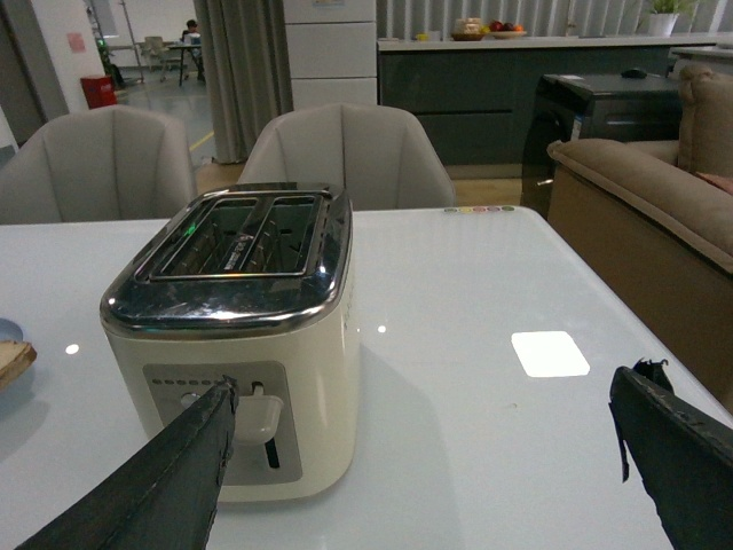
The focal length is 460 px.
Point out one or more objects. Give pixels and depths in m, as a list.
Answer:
- sofa [653, 195]: 1.237 m
- cream toaster [235, 345]: 0.255 m

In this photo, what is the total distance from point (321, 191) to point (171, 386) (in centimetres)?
22.9

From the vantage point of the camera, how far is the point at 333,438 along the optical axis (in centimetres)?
31.9

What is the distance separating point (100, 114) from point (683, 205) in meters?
1.43

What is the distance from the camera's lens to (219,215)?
412mm

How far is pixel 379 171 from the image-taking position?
1050mm

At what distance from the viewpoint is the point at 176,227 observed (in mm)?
362

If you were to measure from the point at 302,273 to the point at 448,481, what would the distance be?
0.22 metres

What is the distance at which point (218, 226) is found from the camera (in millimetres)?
407

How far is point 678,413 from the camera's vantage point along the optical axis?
81 mm

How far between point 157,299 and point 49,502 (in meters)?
0.24

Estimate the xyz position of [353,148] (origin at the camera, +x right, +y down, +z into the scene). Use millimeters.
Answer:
(-35, -305, 1053)

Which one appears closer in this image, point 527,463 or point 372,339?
point 527,463

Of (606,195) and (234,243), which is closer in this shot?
(234,243)

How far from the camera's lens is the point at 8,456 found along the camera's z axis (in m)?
0.41

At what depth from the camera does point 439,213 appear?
0.86 m

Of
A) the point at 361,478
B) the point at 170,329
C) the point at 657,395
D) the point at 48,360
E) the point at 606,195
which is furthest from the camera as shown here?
the point at 606,195

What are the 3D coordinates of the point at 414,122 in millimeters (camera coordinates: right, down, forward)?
(103, -360, 1034)
